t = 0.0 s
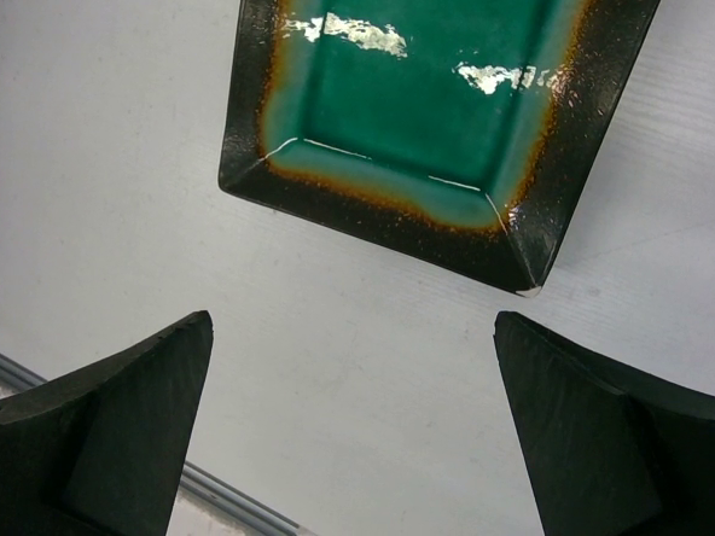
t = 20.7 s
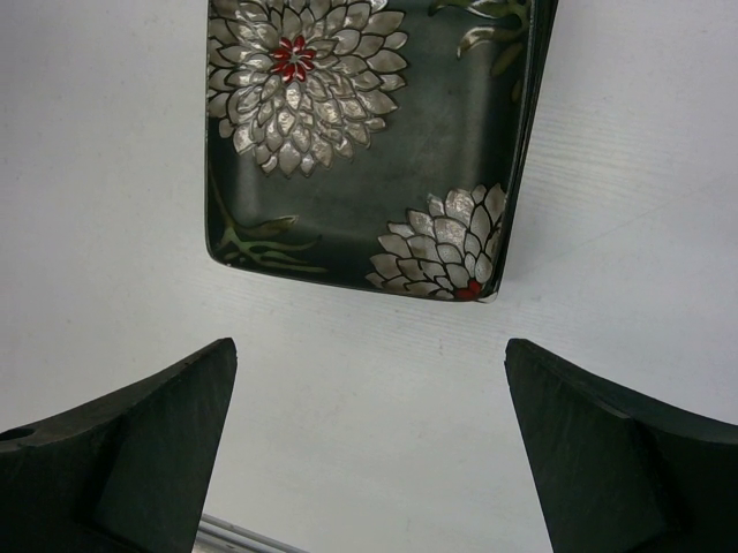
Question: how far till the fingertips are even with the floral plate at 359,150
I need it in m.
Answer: 0.162 m

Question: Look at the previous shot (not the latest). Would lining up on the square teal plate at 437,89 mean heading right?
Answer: yes

